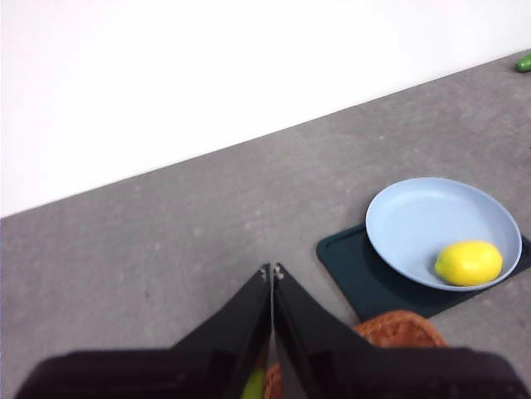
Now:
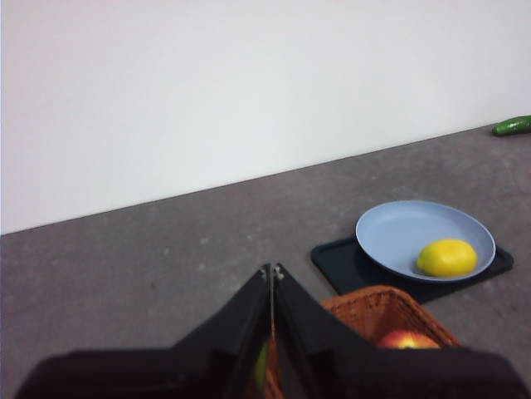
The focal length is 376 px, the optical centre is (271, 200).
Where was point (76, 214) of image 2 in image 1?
[53, 197]
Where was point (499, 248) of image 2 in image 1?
[524, 239]
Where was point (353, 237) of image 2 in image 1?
[361, 225]
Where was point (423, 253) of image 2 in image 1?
[443, 257]
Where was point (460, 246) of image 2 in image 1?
[484, 249]
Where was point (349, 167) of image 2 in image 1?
[354, 122]
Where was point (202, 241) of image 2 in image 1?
[196, 232]
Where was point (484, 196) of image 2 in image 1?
[505, 161]
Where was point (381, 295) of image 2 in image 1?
[400, 324]
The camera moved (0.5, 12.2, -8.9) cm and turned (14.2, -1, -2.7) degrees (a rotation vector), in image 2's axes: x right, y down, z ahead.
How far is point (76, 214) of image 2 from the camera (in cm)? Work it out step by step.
In image 1: (53, 197)
Lens distortion: small
With the camera's turn undone = (53, 197) rotated by (-14.2, 1, 2.7) degrees = (54, 281)
Disparity in y = 281 - 214 = 67 px
Pixels from centre = 281 - 200 = 81 px
Depth = (focal length * move down - pixels from centre * move ahead) / disparity = (376 * 12.2 - 81 * (-8.9)) / 67 = (4587.2 - (-720.9)) / 67 = 5308.1 / 67 = 79.2 cm
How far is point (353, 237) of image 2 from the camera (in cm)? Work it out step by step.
In image 1: (361, 225)
Lens distortion: small
With the camera's turn undone = (361, 225) rotated by (-14.2, 1, 2.7) degrees = (369, 327)
Disparity in y = 327 - 237 = 90 px
Pixels from centre = 327 - 200 = 127 px
Depth = (focal length * move down - pixels from centre * move ahead) / disparity = (376 * 12.2 - 127 * (-8.9)) / 90 = (4587.2 - (-1130.3)) / 90 = 5717.5 / 90 = 63.5 cm
